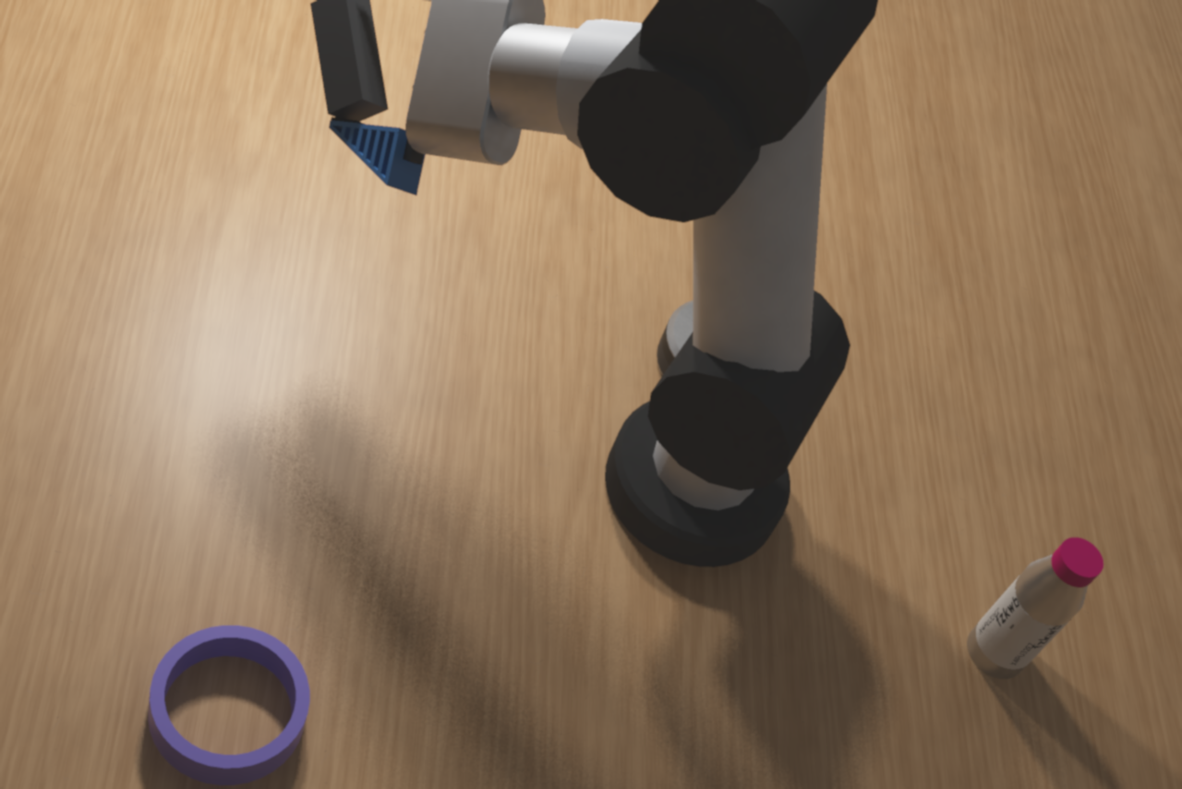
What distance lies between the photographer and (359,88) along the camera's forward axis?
1037 mm

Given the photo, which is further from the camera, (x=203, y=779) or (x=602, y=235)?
(x=602, y=235)

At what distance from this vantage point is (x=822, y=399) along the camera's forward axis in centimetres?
107.2

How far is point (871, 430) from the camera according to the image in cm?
126.2

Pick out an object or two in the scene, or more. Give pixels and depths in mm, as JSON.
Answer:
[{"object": "bottle", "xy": [1034, 609], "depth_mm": 1090}]

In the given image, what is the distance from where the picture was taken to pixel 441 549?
1104mm

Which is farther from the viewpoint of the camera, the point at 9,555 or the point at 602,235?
the point at 602,235

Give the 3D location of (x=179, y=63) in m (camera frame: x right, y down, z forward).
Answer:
(-0.324, -0.260, 1.311)

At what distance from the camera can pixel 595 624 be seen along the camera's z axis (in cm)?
109.9

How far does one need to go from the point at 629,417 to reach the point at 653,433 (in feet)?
0.071

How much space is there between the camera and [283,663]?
1.003 metres

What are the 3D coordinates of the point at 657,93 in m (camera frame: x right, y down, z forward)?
(0.035, -0.158, 0.876)

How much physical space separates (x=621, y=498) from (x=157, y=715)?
0.343 m

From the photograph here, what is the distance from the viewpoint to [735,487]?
1.075 m

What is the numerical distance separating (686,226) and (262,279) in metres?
0.348

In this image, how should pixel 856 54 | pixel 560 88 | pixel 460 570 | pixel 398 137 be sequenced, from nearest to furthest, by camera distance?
pixel 560 88, pixel 398 137, pixel 460 570, pixel 856 54

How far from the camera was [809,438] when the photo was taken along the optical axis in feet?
4.075

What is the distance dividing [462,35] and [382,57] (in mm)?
396
